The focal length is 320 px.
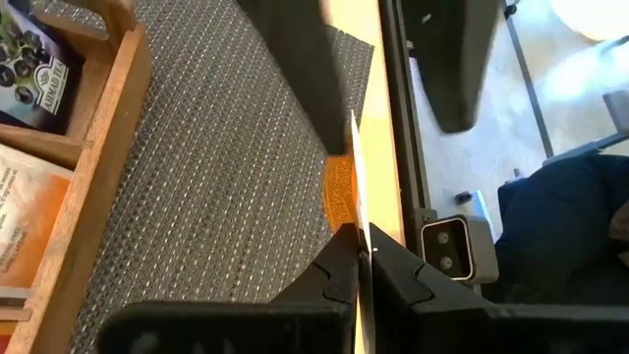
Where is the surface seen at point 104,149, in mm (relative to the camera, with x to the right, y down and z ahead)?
(-104, -15, 154)

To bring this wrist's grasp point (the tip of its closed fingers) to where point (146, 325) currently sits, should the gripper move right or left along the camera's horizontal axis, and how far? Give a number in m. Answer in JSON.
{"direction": "left", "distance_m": 0.029}

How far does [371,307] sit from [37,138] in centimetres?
16.4

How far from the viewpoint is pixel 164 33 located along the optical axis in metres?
0.24

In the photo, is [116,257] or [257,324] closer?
[257,324]

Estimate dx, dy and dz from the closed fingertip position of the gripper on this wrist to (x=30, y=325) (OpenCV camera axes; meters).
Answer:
(-0.121, 0.037, 0.013)

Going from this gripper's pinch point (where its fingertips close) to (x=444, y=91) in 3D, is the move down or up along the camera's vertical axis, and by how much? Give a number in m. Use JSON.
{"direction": "up", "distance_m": 0.046}

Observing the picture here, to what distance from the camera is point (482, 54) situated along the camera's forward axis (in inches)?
3.44

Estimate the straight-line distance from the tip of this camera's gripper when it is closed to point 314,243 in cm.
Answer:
12.9

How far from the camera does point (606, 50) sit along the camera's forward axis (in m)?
2.71

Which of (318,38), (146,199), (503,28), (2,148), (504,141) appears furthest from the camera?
(503,28)

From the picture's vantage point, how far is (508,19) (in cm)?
224.3

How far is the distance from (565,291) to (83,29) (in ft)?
2.64

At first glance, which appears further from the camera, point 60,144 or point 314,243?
point 314,243

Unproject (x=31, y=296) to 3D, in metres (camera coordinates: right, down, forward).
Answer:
(-0.113, 0.046, 0.125)

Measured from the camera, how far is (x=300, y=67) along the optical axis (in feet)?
0.29

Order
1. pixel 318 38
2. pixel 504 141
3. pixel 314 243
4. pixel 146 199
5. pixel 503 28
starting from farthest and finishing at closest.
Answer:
pixel 503 28, pixel 504 141, pixel 314 243, pixel 146 199, pixel 318 38

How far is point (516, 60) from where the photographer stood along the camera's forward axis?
2.12m

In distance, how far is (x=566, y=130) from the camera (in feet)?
6.60

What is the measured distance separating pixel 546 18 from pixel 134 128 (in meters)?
3.22

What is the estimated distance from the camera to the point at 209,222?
21.1 centimetres

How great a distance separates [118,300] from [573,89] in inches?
114.67

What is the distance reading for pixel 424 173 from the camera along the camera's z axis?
0.966ft

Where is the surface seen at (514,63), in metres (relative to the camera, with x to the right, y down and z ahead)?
(1.311, -0.781, 2.095)

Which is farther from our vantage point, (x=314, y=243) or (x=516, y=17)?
(x=516, y=17)

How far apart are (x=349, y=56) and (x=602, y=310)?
0.31m

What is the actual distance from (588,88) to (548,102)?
0.61 meters
